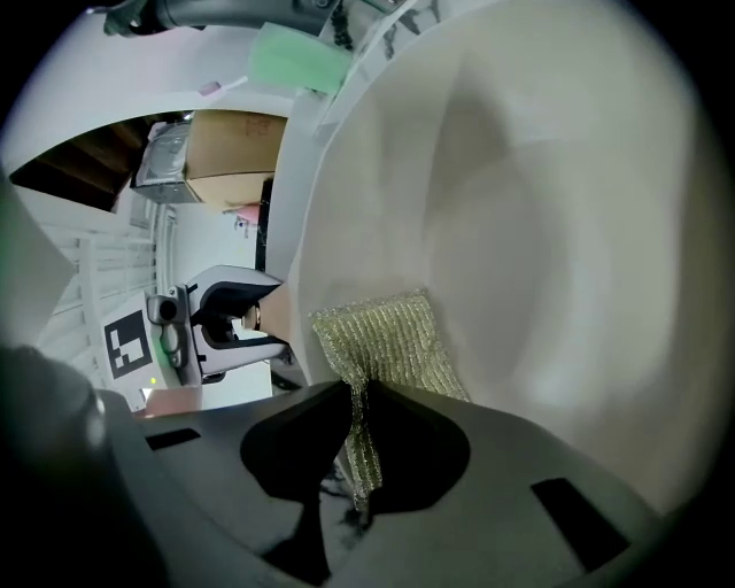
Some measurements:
**Question:** Would you say the scrubber seen at (389, 342) lies more than 0.06 m from where the camera is?
**Answer:** Yep.

**Question:** Estimate the camera's range to point (307, 340). Give it in meters. No need to be exact.
**Answer:** About 0.12 m.

**Question:** For the log: distance between point (319, 144) and the scrubber seen at (389, 342)? Give it in meters. No need to be exact.
**Answer:** About 0.27 m.

**Question:** Is point (424, 233) further away from the camera than point (377, 355)?
**Answer:** Yep.

**Question:** Is point (341, 170) at less than 0.25 m from the camera?
**Answer:** Yep.

